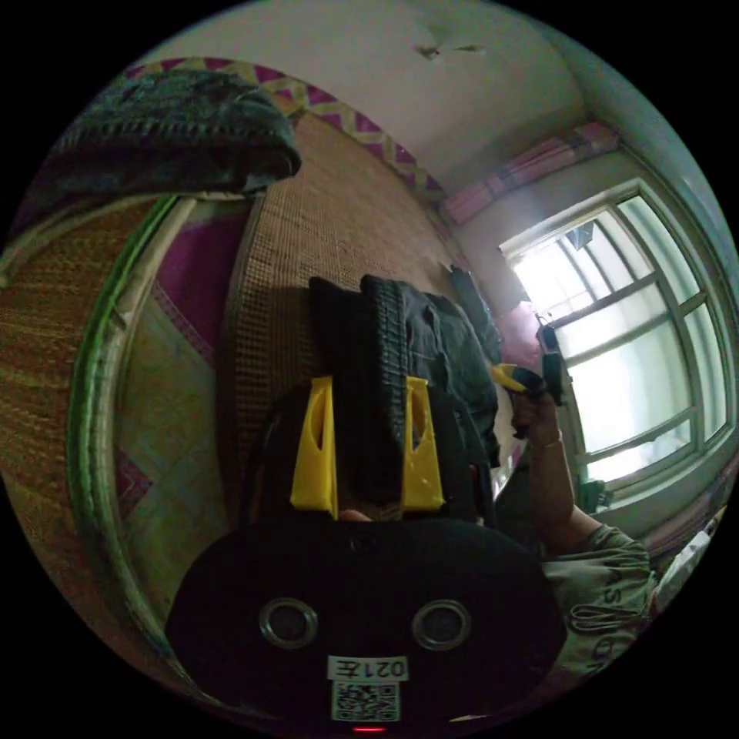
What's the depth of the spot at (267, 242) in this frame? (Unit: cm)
25.1
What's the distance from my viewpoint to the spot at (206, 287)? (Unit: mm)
186
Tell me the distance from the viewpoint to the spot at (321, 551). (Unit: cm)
4.4
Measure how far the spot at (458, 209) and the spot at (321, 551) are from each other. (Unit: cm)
250.2
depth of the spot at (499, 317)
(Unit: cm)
125.8
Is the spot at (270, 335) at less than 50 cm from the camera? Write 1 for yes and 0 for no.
1
